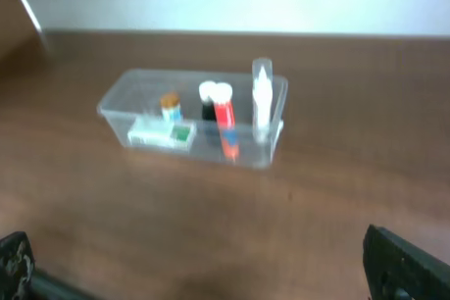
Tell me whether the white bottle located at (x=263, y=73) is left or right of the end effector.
Right
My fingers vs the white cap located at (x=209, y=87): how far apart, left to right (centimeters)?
3.6 centimetres to the right
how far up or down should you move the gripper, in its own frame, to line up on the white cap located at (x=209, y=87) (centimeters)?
8.0 centimetres down
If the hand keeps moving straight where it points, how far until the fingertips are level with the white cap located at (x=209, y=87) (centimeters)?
43.5 centimetres
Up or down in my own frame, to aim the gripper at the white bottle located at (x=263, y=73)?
Down
